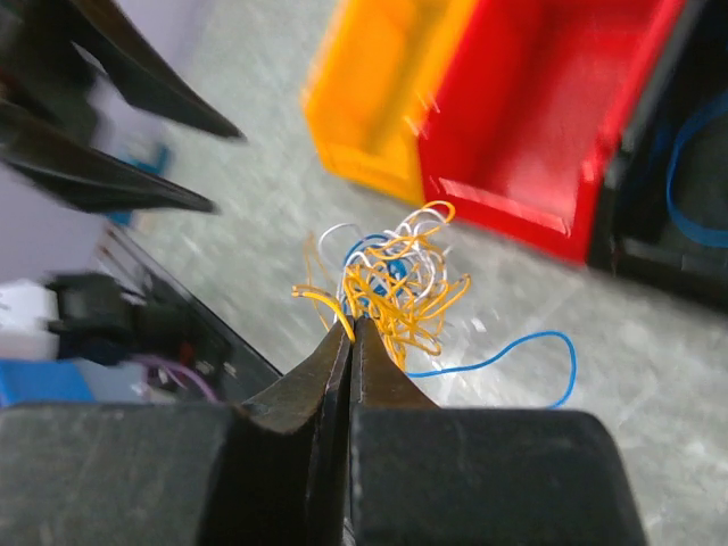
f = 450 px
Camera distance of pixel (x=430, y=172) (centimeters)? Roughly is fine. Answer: 31 cm
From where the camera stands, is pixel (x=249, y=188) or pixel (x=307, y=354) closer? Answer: Pixel (x=307, y=354)
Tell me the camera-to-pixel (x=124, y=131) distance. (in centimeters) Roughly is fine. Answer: 68 cm
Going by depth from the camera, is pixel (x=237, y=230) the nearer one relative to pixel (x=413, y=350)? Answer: No
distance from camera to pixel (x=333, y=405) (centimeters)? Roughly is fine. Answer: 8 cm
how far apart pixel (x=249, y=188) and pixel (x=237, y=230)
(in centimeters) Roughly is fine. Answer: 5 cm
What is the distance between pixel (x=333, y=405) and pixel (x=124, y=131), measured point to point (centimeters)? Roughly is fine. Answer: 74 cm
